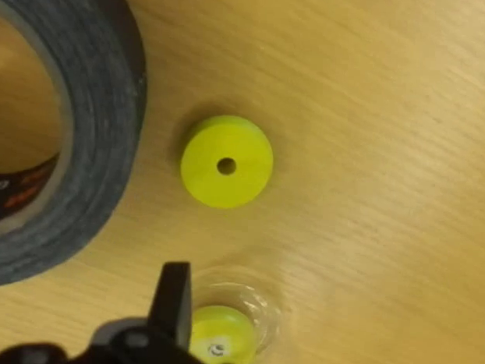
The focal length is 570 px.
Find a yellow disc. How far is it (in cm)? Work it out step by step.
Position in the image: (226, 163)
Endpoints: (209, 205), (245, 119)
Apparent span = √((245 - 209)² + (205 - 119)²) = 93 px
Physical span ≈ 3.7 cm
Depth = focal length × physical span / apparent span = 570 × 3.7 / 93 = 22.7 cm
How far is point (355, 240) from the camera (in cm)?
25.1
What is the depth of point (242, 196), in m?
0.224
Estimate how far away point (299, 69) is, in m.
0.215
